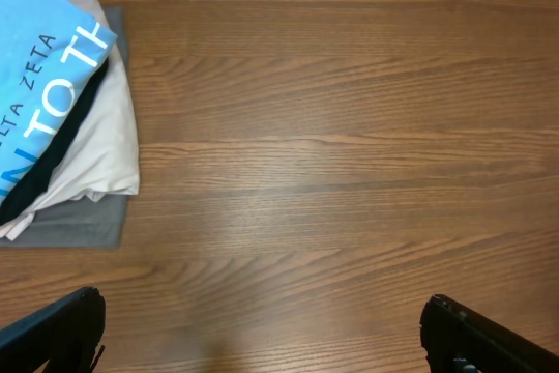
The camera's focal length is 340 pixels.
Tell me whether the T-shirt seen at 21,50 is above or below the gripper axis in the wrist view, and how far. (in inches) Up: 2.0 in
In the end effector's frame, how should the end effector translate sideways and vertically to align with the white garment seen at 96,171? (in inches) Left: 7.5 in, down: 3.1 in
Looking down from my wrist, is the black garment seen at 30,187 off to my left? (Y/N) Y
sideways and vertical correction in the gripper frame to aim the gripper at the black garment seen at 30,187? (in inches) Left: 9.9 in, down: 3.3 in
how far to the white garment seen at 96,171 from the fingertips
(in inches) 13.7 in
